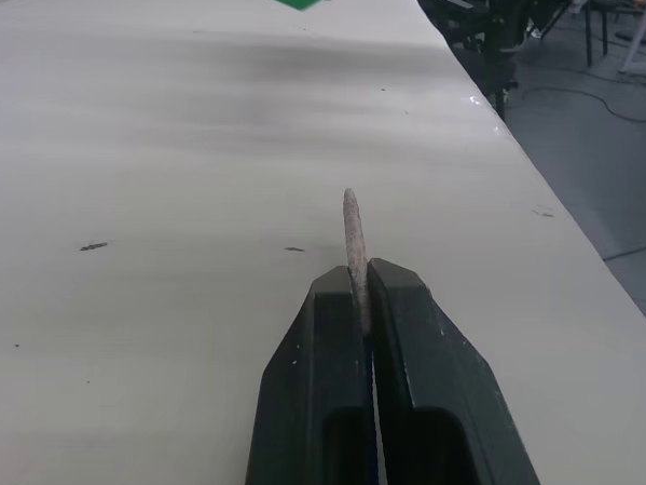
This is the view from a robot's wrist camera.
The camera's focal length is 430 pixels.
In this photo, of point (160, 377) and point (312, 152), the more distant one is point (312, 152).
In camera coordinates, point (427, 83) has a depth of 26.6 cm.
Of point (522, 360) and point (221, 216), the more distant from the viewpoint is point (221, 216).
